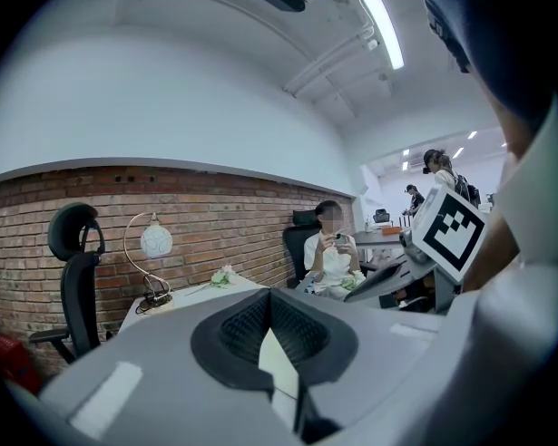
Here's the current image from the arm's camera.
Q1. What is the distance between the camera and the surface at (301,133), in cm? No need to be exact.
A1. 145 cm

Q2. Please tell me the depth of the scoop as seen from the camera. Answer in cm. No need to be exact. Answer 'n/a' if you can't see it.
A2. n/a

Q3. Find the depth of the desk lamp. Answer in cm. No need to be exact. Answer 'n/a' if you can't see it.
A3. 42 cm

